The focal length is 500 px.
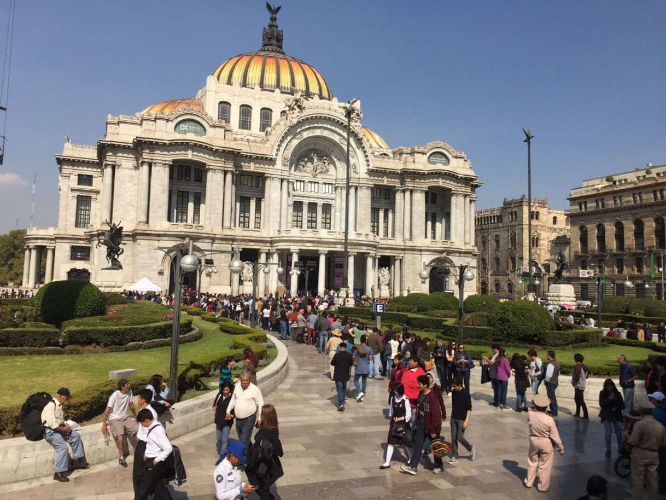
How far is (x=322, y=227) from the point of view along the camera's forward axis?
2295 inches

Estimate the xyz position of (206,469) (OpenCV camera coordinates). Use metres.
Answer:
(-2.40, 4.17, 9.55)

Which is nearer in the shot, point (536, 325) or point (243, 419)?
point (243, 419)

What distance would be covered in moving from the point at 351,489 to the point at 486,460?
341 centimetres

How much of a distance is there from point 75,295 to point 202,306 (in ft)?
58.3

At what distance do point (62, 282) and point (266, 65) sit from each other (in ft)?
171

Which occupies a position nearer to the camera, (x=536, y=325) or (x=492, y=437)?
(x=492, y=437)

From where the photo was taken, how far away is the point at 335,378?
45.6 ft

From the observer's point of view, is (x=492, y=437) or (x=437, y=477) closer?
(x=437, y=477)

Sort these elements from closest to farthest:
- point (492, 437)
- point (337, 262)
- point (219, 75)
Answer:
point (492, 437)
point (337, 262)
point (219, 75)

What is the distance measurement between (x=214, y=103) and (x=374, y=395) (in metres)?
53.7

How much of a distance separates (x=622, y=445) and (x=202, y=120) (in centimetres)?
4741

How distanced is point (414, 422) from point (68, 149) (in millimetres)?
62621

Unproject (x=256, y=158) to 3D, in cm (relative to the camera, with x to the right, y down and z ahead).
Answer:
(-815, -972, 5338)

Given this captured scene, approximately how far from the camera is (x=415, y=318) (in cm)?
3148

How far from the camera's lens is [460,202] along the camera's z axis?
61.6 meters

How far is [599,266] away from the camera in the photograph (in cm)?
6644

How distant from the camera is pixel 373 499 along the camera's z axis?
8320mm

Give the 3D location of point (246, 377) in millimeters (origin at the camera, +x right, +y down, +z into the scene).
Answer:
(-1616, 2381, 9383)

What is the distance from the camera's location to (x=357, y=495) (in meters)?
8.43

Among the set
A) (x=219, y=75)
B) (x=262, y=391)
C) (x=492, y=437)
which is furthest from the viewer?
(x=219, y=75)

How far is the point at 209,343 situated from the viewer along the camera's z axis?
22062 millimetres

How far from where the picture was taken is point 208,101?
62.1 meters
